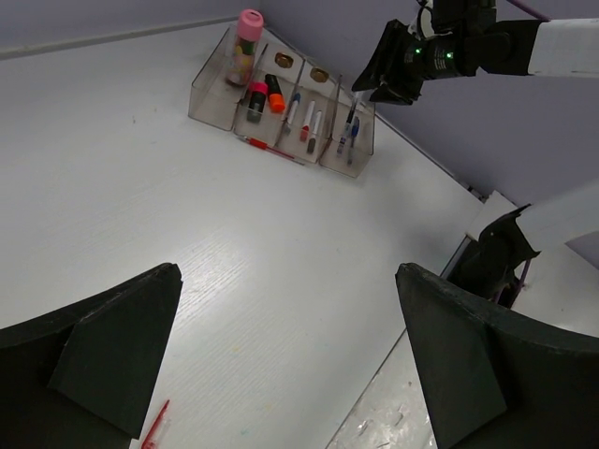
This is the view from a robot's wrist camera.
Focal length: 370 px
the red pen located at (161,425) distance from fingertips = 29 centimetres
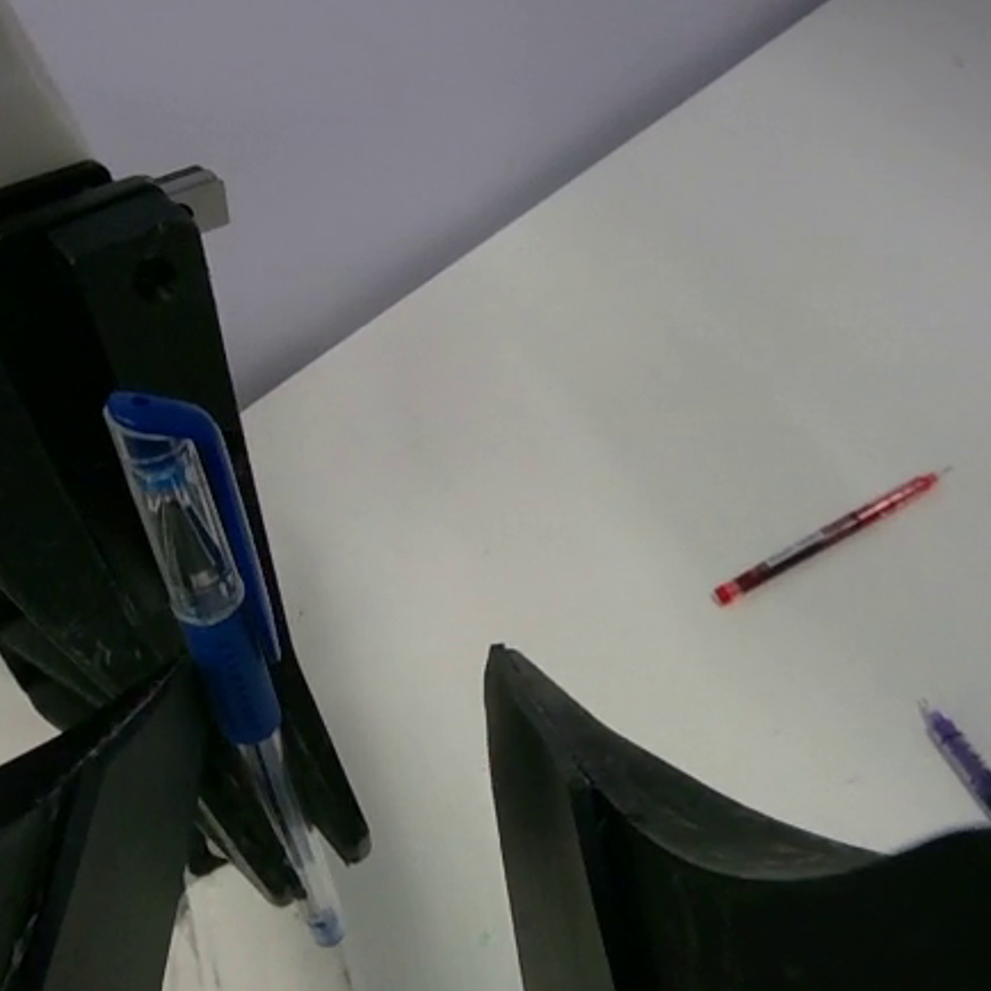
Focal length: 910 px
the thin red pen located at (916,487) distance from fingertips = 39 centimetres
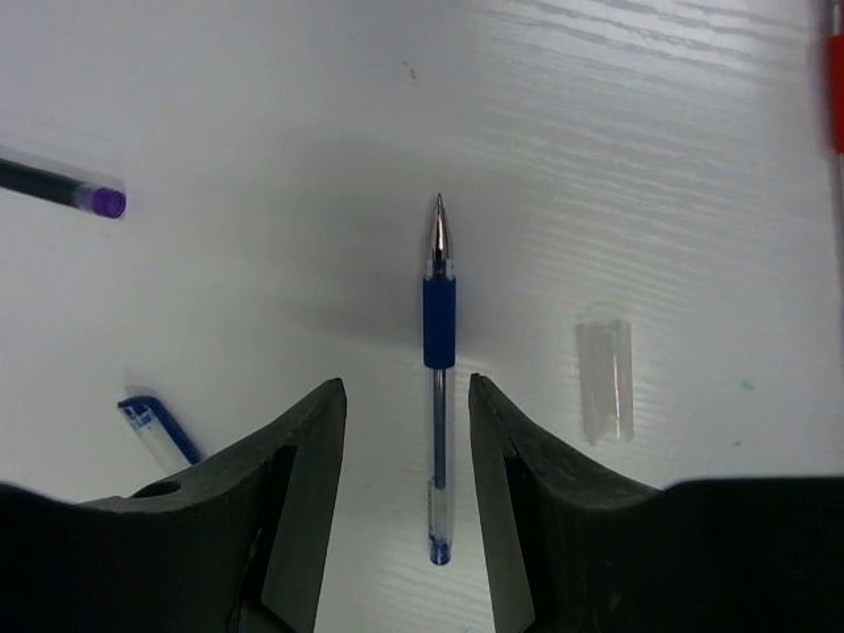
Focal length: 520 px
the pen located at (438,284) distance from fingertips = 4 centimetres
